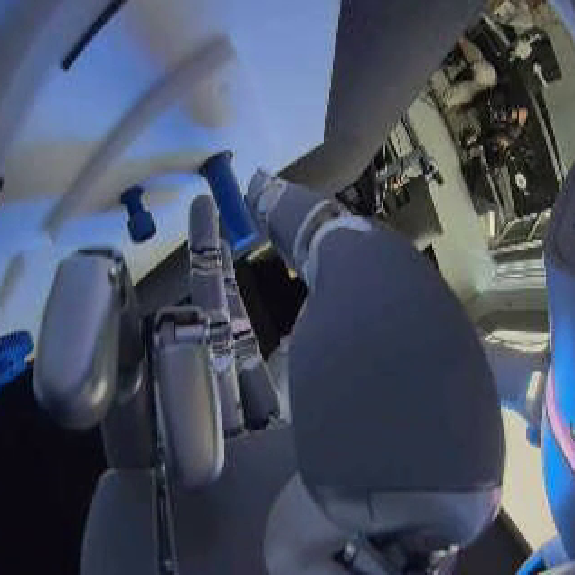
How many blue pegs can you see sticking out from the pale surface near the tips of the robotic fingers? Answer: There are two blue pegs there.
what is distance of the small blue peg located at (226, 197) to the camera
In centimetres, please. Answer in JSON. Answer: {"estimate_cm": 12.2}
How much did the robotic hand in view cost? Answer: I can't tell its price from the photo.
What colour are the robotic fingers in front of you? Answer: Grey
